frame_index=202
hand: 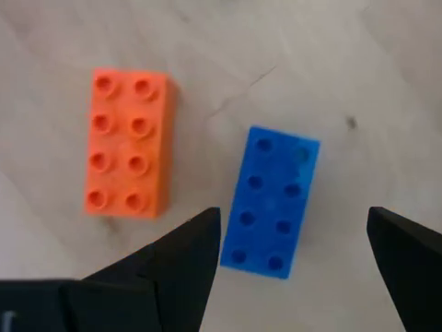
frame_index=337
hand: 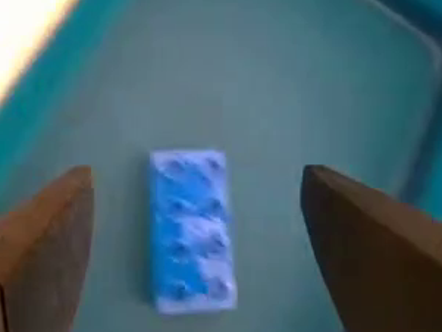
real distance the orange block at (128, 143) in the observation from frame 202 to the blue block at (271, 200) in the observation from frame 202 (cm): 6.3
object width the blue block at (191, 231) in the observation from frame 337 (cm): 3.1
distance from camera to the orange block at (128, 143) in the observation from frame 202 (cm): 12.2
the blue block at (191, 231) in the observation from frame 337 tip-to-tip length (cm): 6.3
